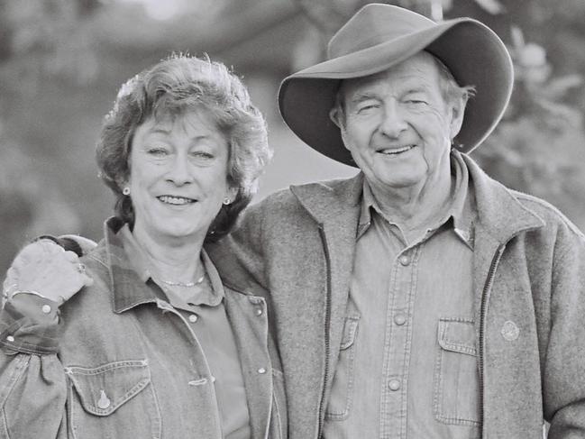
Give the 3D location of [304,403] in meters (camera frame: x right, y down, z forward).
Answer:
(0.03, 0.51, 4.97)

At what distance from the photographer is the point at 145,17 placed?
890cm

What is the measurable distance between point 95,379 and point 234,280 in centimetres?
96

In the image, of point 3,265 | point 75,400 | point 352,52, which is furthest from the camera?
point 3,265

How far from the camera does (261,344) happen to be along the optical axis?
5.11 metres

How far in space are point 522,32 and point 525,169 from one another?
2.02 ft

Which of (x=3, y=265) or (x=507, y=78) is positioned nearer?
(x=507, y=78)

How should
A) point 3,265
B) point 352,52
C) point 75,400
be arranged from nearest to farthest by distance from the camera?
point 75,400, point 352,52, point 3,265

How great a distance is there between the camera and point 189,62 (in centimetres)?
518

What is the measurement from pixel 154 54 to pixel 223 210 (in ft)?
11.9

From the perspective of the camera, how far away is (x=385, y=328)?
16.4ft

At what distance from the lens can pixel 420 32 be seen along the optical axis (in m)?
4.96

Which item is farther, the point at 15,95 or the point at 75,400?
the point at 15,95

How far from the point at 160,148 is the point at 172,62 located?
292mm

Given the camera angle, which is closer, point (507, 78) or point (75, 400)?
point (75, 400)

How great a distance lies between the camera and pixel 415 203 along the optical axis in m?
5.27

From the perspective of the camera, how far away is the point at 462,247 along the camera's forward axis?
200 inches

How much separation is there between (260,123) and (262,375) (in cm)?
89

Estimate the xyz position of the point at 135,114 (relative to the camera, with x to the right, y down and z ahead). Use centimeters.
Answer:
(-44, -30, 505)

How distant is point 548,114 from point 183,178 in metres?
2.21

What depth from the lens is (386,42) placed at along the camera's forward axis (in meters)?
5.09

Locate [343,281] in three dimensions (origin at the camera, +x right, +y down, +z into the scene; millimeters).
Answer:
(147, 178, 5106)

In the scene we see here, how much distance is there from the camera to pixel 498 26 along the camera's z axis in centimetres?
672
